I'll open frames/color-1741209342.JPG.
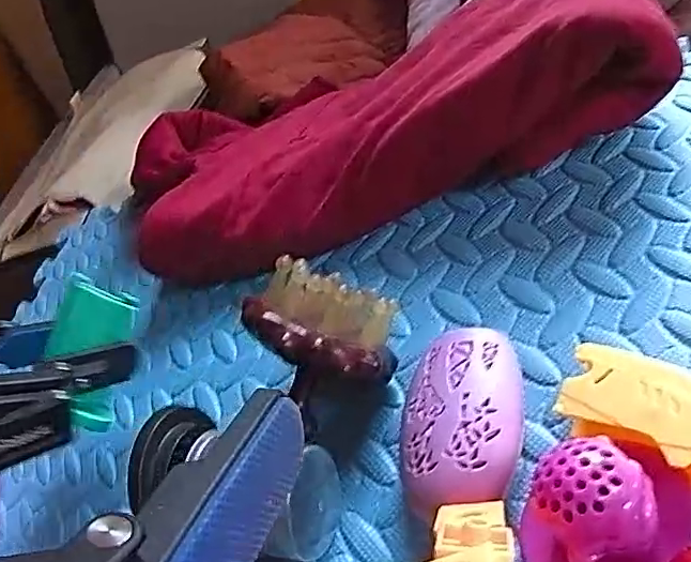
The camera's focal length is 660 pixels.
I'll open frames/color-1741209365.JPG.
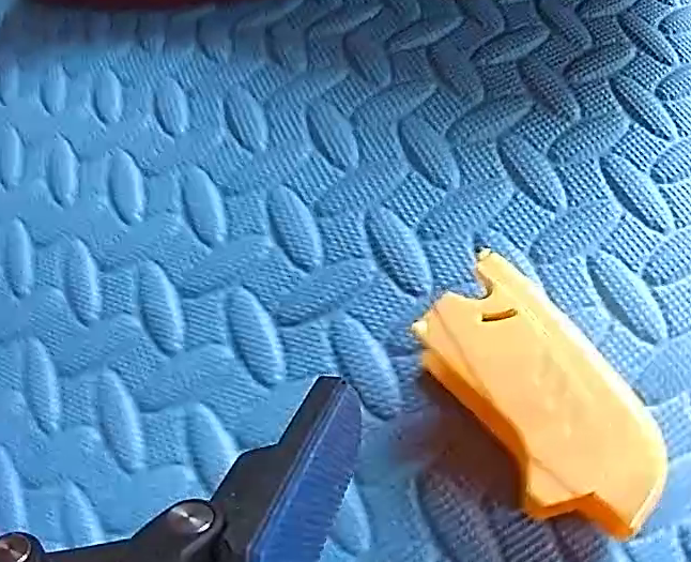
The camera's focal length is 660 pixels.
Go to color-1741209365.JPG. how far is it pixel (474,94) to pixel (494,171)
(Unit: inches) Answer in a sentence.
It's about 1.2 in.
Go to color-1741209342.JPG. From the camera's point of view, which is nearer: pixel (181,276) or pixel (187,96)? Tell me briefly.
Pixel (181,276), by the look of it.
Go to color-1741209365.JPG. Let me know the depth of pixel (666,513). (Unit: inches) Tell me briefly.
Roughly 5.4 in.
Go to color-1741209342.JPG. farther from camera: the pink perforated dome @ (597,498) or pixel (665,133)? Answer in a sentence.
The more distant is pixel (665,133).
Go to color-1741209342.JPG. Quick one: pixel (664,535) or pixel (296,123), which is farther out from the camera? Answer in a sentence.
Pixel (296,123) lies farther out.
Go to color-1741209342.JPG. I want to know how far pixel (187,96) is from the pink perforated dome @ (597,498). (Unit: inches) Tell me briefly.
Looks like 29.4 in.
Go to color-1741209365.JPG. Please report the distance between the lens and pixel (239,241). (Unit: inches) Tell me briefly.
Approximately 7.6 in.
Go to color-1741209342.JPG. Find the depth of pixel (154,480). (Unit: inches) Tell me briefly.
Approximately 8.7 in.
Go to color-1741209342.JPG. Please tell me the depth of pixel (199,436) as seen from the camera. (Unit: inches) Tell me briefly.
Around 9.3 in.
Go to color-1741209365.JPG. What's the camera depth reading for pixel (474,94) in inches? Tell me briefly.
8.0 in, roughly.
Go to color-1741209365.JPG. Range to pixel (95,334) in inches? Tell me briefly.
Close to 7.4 in.
